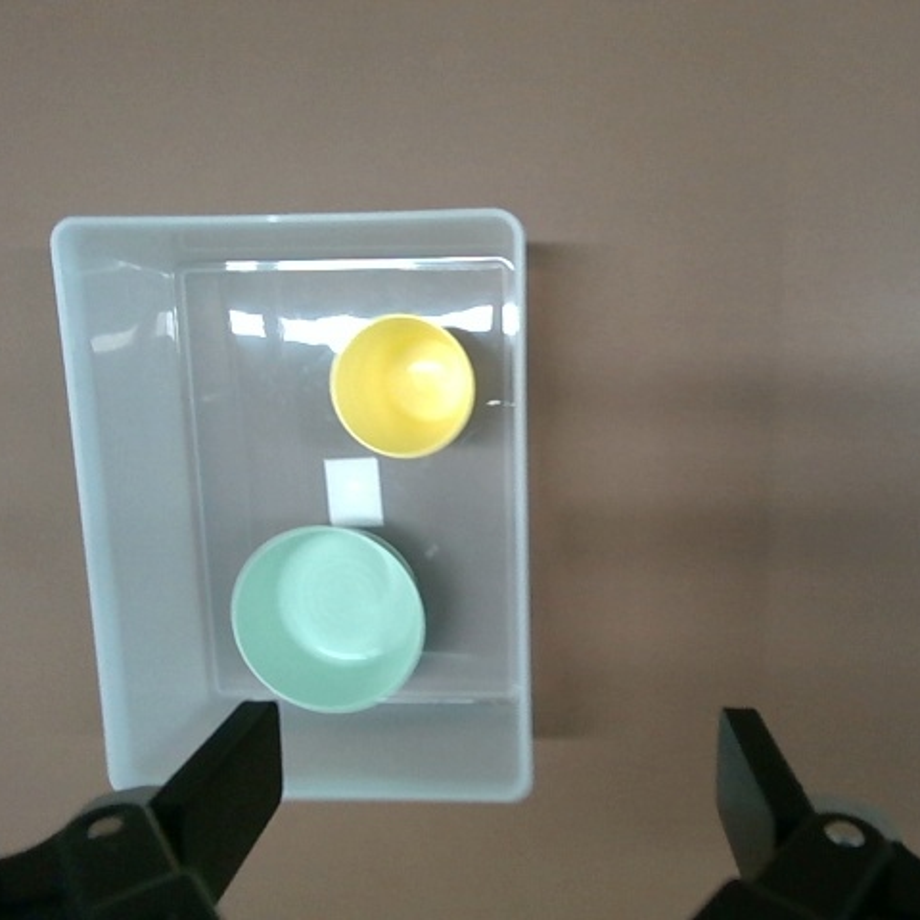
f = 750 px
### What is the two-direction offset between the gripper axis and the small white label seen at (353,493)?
Needs 12.1 centimetres to the left and 1.6 centimetres up to point at the small white label seen at (353,493).

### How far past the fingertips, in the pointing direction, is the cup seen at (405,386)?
Looks like 31.7 centimetres.

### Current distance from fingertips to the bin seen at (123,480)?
Approximately 36.7 centimetres.

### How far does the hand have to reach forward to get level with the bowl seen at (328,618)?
Estimated 33.9 centimetres.

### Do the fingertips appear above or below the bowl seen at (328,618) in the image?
The fingertips appear below the bowl seen at (328,618) in the image.

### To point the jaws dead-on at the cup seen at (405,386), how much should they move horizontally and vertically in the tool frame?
You'd go 8.1 centimetres to the left and 8.7 centimetres up.

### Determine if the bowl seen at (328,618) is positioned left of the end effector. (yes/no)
yes

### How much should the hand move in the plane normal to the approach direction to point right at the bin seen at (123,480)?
To center the bin seen at (123,480) on the tool axis, the gripper moves 24.1 centimetres to the left and 3.1 centimetres up.

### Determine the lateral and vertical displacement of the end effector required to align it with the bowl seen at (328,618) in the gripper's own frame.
The alignment correction needed for the bowl seen at (328,618) in the tool frame is 14.1 centimetres to the left and 7.1 centimetres down.

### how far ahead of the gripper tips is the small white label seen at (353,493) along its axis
About 33.5 centimetres, forward only.

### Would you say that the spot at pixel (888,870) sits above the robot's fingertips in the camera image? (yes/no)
No.

